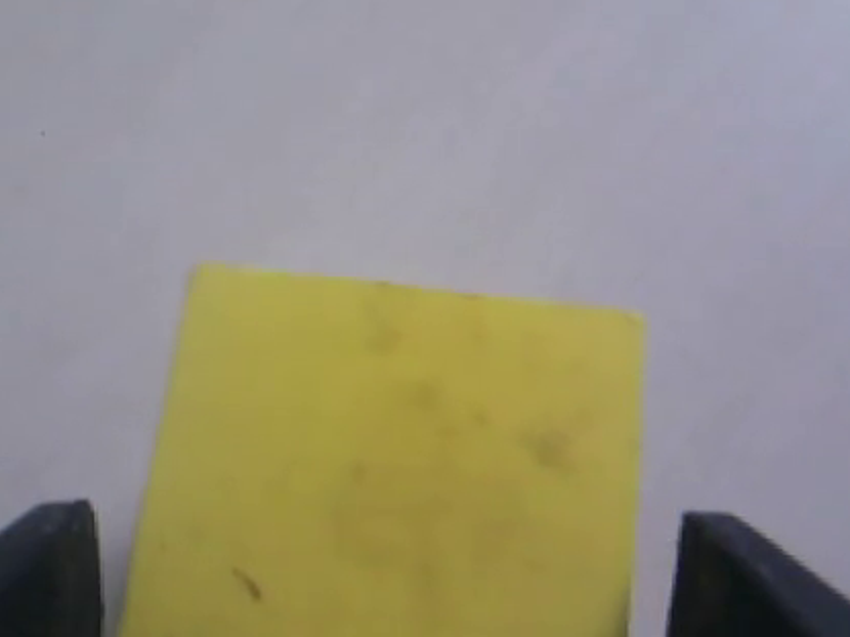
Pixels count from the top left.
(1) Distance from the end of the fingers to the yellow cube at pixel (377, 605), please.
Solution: Close to 5 millimetres.
